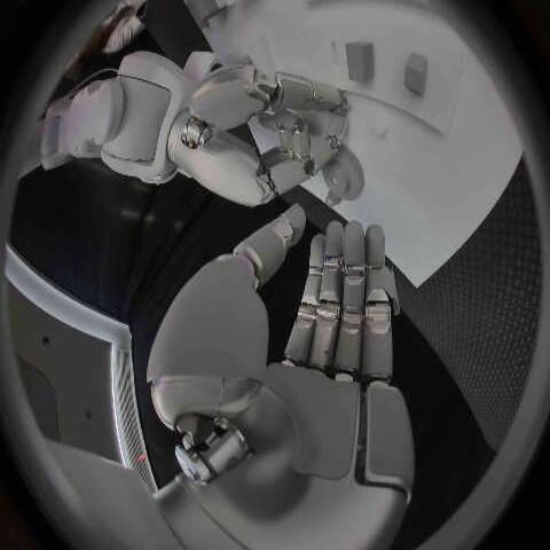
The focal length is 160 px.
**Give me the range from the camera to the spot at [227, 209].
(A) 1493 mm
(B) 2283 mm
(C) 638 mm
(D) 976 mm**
D

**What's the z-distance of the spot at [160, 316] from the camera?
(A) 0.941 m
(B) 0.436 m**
A

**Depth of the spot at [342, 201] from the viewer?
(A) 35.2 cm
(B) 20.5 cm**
B

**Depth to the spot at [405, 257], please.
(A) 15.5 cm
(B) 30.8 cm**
A

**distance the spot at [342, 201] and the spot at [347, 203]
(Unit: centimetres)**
1.1 cm

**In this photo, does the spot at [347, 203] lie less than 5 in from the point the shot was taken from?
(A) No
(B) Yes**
A

